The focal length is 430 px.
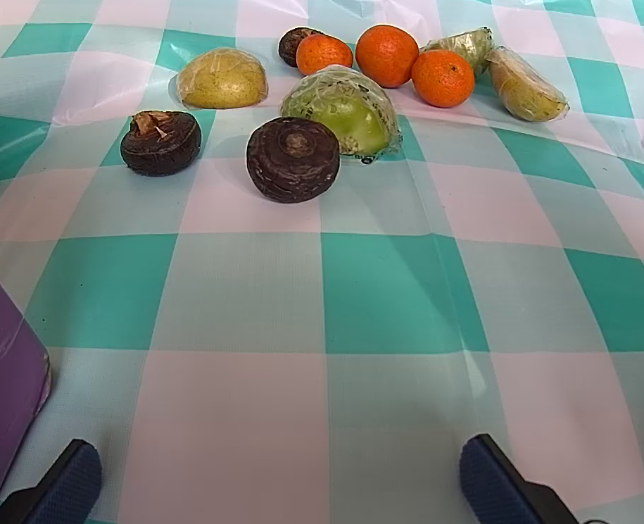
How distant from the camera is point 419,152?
224mm

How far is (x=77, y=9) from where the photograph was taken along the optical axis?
0.873 feet

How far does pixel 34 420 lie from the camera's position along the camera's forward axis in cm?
10.8

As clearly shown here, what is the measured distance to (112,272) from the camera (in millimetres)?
153

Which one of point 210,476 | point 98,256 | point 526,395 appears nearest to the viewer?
point 210,476

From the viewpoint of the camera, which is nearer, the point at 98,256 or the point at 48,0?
the point at 98,256

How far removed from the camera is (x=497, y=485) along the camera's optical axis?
85 mm

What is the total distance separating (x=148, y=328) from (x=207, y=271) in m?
0.03

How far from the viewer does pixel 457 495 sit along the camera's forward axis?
104mm

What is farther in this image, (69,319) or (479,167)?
(479,167)

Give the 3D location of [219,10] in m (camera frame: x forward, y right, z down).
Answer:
(0.308, -0.078, -0.210)

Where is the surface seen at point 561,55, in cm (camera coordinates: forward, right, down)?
(31.1, 21.3, -18.9)

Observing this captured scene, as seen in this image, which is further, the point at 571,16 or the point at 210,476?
the point at 571,16

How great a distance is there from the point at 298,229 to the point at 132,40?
0.688ft

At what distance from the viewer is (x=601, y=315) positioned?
15.4 centimetres

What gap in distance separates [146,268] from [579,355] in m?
0.17

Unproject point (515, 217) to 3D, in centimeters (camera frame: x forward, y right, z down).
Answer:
(19.3, 9.2, -2.3)

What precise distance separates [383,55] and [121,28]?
19.1cm

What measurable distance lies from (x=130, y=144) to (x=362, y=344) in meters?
0.14

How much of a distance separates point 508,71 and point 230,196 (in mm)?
204

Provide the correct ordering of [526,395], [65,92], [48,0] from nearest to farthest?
[526,395] < [65,92] < [48,0]

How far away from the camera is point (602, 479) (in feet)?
0.35

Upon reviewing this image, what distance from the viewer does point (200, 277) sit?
153 millimetres
